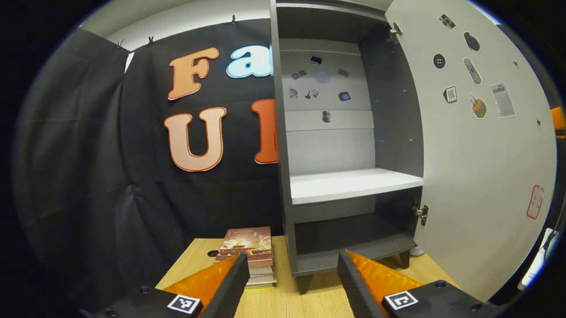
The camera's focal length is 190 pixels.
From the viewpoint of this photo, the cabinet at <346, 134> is 25.4 inches away.
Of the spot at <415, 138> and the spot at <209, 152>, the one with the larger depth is the spot at <209, 152>.
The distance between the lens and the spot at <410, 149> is 17.3 inches.
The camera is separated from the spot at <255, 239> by 22.3 inches.
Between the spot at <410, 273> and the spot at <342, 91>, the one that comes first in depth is the spot at <410, 273>.
